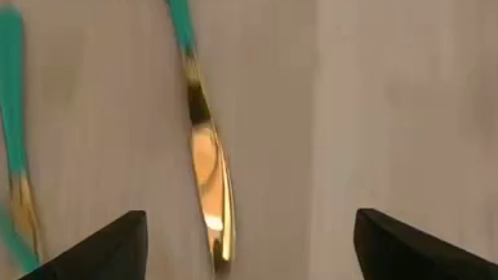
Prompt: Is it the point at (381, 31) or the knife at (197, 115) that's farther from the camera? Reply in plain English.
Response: Measured from the camera, the farther of the point at (381, 31) and the knife at (197, 115) is the point at (381, 31).

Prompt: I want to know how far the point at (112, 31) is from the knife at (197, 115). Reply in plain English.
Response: From the point at (112, 31) to the knife at (197, 115) it is 7.2 centimetres.

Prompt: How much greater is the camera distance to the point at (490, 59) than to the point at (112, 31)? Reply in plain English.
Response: The point at (490, 59) sits deeper in the scene than the point at (112, 31), by 5.2 centimetres.

